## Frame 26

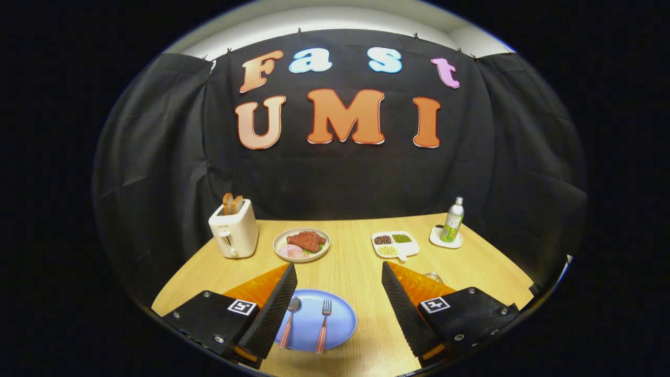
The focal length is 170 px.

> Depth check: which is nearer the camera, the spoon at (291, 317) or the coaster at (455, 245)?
The spoon is nearer.
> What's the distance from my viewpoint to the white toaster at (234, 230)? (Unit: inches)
Estimated at 17.1 in.
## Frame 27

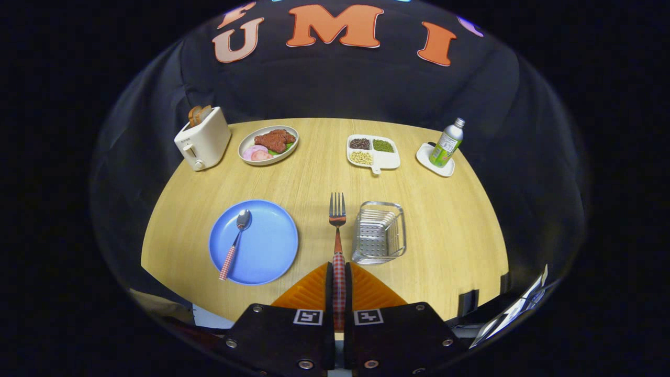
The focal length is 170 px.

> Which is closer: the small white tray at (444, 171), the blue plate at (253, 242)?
The blue plate.
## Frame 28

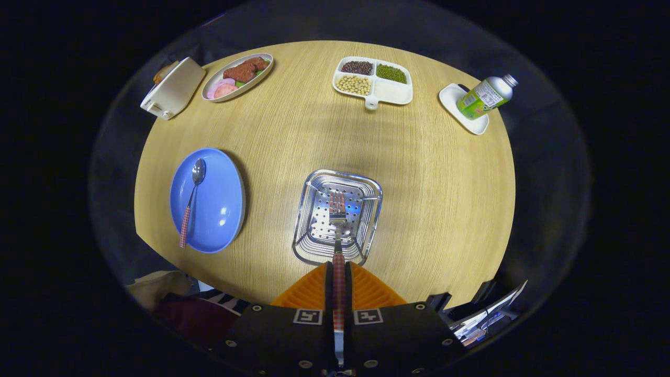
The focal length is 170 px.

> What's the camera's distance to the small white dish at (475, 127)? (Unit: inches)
That's 9.7 in.
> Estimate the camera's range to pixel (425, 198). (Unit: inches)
Somewhere near 9.8 in.
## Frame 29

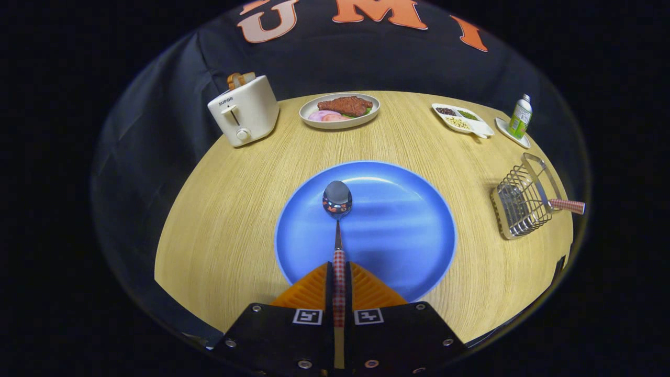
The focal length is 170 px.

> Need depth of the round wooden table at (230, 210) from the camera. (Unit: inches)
I'd say 9.6 in.
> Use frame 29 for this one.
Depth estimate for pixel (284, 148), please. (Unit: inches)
Depth: 13.0 in.
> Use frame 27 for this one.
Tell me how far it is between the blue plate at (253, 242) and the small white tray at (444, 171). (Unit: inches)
Best guess: 21.6 in.
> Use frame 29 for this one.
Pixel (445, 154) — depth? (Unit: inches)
Approximately 10.2 in.
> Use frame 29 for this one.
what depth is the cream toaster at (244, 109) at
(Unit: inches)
Roughly 11.0 in.
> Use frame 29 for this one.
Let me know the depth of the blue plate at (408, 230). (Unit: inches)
The blue plate at (408, 230) sits about 7.3 in away.
